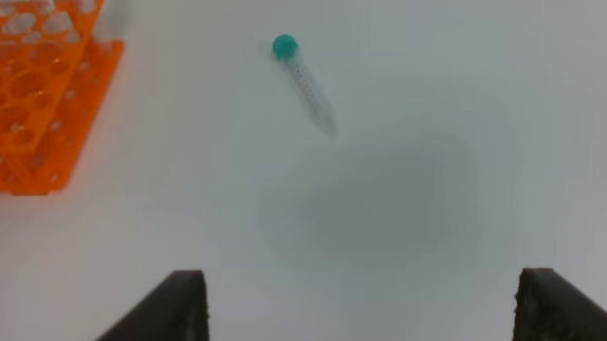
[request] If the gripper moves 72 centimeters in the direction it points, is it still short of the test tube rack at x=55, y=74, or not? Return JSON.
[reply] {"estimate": false}
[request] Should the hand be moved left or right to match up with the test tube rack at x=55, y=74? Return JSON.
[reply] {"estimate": "left"}
